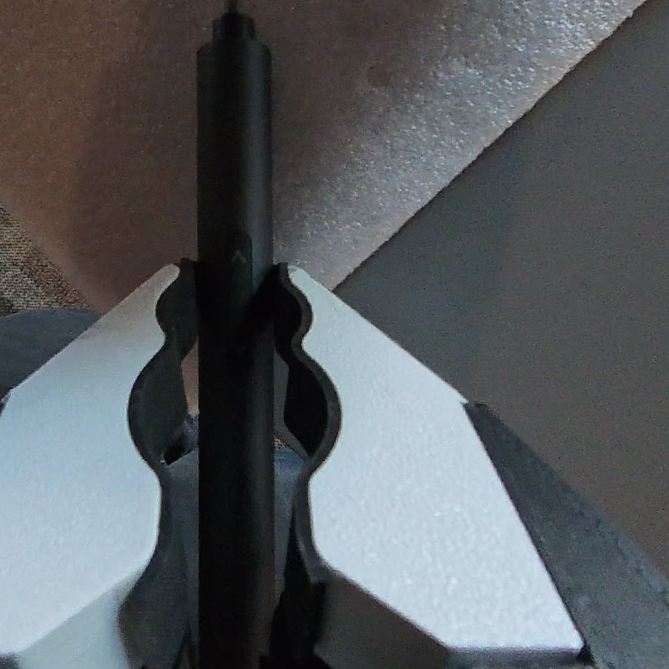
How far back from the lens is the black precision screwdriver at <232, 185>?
Looks like 13.6 centimetres.
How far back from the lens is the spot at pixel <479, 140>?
Looks like 15.1 centimetres.
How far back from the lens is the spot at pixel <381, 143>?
Looks like 15.4 centimetres.
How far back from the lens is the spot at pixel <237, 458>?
Looks like 14.0 centimetres.
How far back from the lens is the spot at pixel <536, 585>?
Looks like 7.3 centimetres.
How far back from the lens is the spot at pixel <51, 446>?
Looks like 8.3 centimetres.
